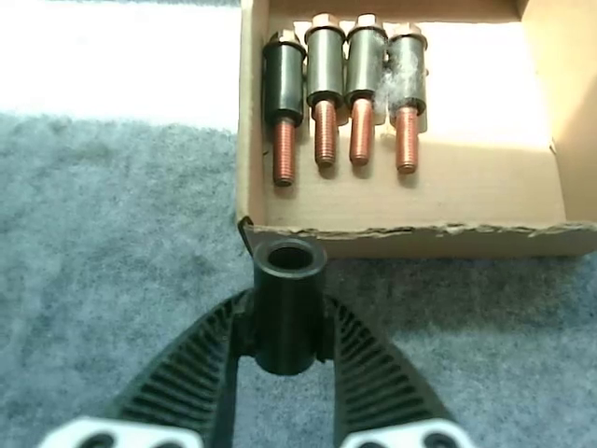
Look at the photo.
### Of the cardboard box at (409, 241) and the black sleeve at (288, 280), which one is farther from the camera?
the cardboard box

### Compute the norm of the vector from pixel (548, 86) to the cardboard box at (409, 241). I need it in centimeters. Round it.
12 centimeters

### I need the actual distance from pixel (252, 369) to the black sleeve at (288, 280), not the on-screen one. I need it in centimeters. Round it.
8 centimeters

### Can you tell how far pixel (453, 55) is from the camera? I need it in centimeters. Round it.
22 centimeters

### What's the camera depth reading for pixel (348, 422)? I need it in centimeters. Round it.
8 centimeters

### please estimate depth for pixel (252, 369)
I need it in centimeters. Round it.
17 centimeters

### dist pixel (562, 45) to pixel (348, 422)? I need it in centimeters. Round it.
20 centimeters

### Estimate how far from the lens pixel (548, 86) is. I need it in centimeters. Round it.
21 centimeters

